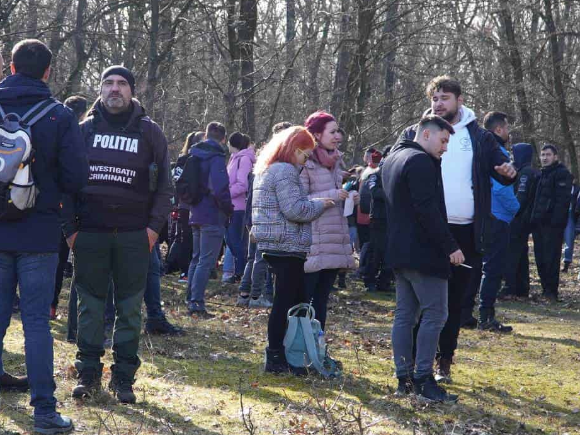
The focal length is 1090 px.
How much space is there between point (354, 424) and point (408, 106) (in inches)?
766

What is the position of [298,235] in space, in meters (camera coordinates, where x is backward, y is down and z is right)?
(-8.09, 0.14, 0.06)

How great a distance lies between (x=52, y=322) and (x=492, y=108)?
18002 mm

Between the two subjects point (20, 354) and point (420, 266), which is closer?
point (420, 266)

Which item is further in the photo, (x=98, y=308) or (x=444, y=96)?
(x=444, y=96)

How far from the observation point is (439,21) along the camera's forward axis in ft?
80.1

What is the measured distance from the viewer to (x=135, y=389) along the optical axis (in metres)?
7.50

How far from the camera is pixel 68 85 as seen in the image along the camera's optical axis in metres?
23.1

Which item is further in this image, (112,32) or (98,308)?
(112,32)

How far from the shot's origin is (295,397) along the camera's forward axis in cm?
763

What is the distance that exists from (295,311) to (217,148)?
437 cm

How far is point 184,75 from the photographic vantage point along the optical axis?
25.8m

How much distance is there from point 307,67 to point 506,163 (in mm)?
14862

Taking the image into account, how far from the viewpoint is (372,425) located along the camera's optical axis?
6.82 m

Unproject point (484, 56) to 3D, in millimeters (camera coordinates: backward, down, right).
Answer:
(-27607, -4009, 4810)

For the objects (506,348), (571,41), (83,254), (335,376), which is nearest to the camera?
(83,254)

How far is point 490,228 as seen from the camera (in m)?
11.8

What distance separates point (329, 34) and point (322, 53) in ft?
1.83

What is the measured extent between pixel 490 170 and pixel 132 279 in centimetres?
504

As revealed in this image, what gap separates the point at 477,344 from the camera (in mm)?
10798

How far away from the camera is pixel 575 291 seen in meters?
17.1

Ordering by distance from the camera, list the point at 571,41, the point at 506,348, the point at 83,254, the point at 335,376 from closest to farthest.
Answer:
the point at 83,254
the point at 335,376
the point at 506,348
the point at 571,41

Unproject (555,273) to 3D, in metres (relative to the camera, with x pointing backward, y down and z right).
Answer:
(-15.78, 0.79, 3.74)
